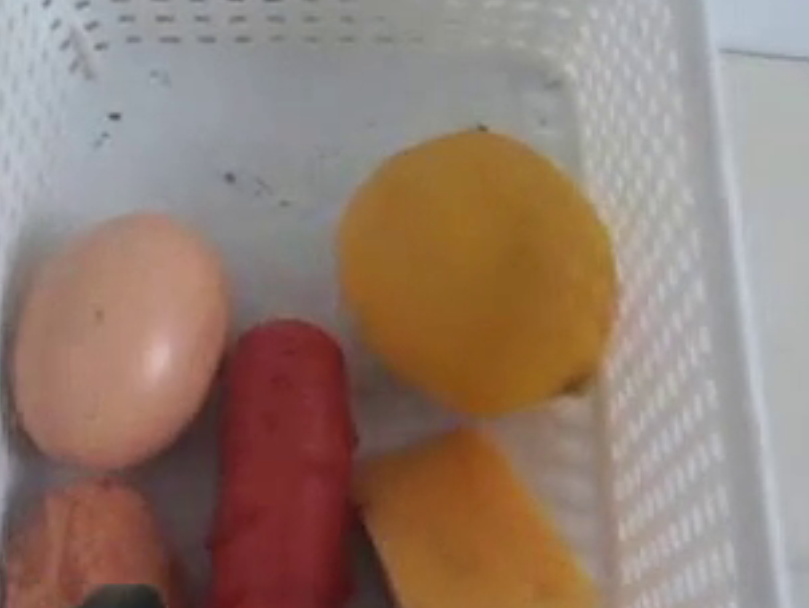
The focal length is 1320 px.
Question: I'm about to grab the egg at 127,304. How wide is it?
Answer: Around 0.041m.

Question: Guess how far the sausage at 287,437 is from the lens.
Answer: Around 0.269m.

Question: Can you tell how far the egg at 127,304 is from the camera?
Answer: Around 0.267m.

